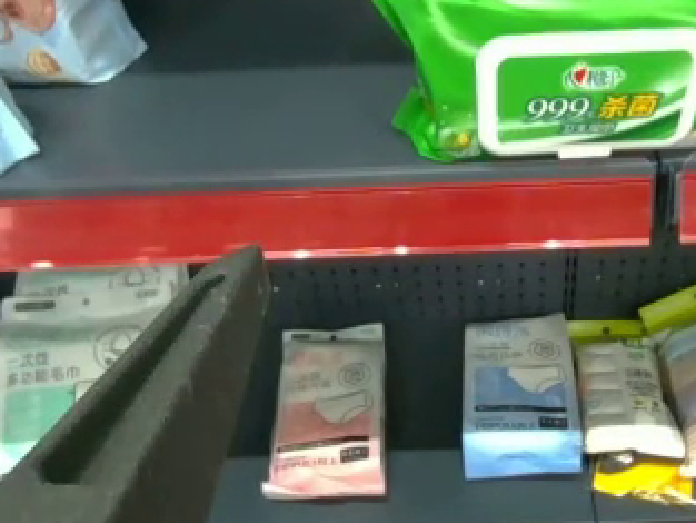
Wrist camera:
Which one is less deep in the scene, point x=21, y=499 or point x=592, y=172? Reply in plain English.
Looks like point x=21, y=499.
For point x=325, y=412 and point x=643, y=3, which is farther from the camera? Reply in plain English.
Point x=325, y=412.
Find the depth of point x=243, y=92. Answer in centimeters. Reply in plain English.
Approximately 49.8 centimeters.
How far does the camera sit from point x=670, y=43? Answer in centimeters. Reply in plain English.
I'd estimate 32.0 centimeters.
